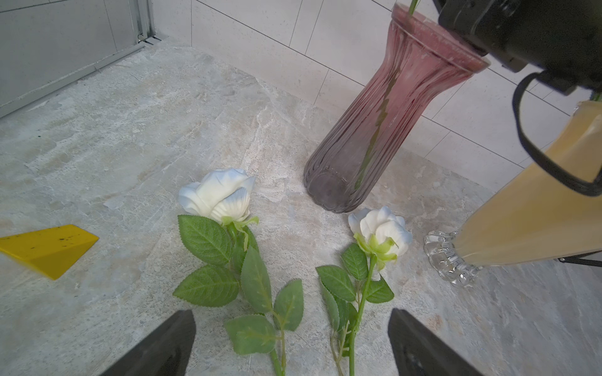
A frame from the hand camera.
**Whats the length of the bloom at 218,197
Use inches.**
around 2.5 in

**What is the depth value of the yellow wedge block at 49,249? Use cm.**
I'd estimate 15.6 cm.

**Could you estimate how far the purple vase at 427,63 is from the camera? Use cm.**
It's roughly 18.7 cm from the lens.

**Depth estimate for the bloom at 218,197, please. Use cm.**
I'd estimate 20.3 cm.

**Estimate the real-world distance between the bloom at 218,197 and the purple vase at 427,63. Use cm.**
I get 22.3 cm.

